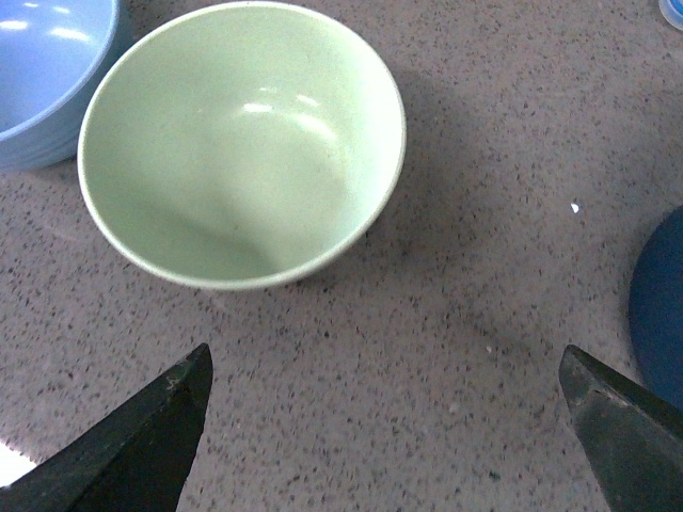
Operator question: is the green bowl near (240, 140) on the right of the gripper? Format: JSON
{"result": false}
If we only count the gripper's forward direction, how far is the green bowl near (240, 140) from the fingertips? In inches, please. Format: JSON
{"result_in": 6.2}
